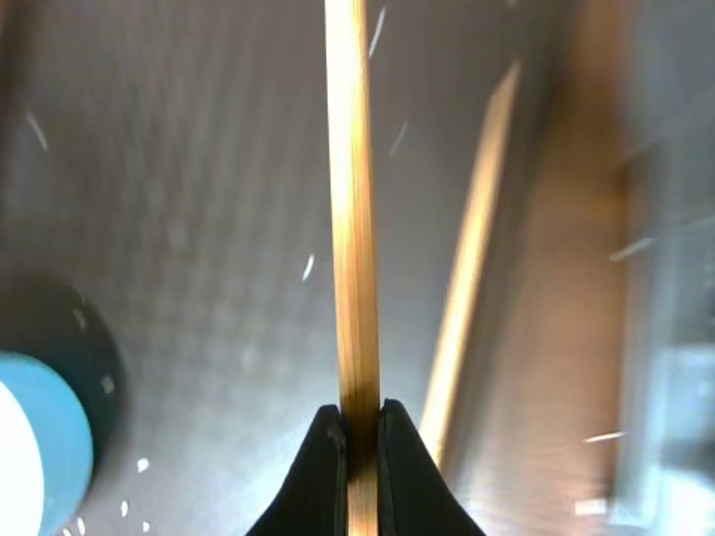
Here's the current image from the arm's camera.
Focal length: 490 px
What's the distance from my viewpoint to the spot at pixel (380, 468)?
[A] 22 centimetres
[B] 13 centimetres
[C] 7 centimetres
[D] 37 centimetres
[C] 7 centimetres
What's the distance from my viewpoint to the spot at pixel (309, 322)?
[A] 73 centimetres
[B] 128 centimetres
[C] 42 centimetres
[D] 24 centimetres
[D] 24 centimetres
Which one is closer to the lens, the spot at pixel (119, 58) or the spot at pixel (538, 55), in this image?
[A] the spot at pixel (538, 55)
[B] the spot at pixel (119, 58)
[A] the spot at pixel (538, 55)
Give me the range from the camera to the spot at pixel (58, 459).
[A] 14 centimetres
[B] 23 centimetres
[B] 23 centimetres
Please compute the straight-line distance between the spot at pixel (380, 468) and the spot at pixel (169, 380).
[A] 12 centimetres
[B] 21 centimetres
[B] 21 centimetres
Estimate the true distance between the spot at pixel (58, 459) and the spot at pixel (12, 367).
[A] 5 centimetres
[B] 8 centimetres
[A] 5 centimetres
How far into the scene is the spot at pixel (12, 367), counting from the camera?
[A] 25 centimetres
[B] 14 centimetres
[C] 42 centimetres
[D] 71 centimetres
[A] 25 centimetres
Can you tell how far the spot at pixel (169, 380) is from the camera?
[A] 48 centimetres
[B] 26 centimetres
[B] 26 centimetres
